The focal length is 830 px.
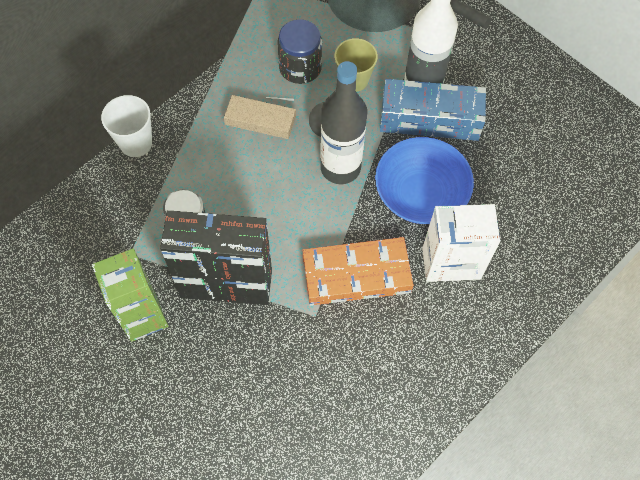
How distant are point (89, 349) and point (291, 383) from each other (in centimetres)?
34.5

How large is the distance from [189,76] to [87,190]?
2.520 feet

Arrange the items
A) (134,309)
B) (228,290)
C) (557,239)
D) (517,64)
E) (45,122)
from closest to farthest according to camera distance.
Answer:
(134,309), (228,290), (557,239), (517,64), (45,122)

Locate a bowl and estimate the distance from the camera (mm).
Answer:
(423,178), 1531 mm

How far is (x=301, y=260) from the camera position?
4.800 feet

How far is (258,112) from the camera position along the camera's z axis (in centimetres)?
155.6

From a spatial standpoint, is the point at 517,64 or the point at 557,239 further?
the point at 517,64

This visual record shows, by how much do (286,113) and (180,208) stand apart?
31.3cm

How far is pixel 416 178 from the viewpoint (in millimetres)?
1530

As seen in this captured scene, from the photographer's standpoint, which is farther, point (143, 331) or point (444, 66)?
point (444, 66)

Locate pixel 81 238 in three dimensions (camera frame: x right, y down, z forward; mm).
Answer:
(-424, -3, 1478)

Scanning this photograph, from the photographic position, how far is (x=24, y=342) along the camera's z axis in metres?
1.40

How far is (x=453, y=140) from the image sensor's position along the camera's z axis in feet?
5.15

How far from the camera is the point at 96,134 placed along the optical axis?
2.07 m

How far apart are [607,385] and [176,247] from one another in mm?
1474

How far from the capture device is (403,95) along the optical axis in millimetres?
1525

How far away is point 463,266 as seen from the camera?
139.4 cm

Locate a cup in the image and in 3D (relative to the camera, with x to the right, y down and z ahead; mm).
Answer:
(358, 56), at (74, -353, 1600)

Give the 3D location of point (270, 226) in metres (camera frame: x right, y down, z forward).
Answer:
(-0.089, -0.024, 1.489)
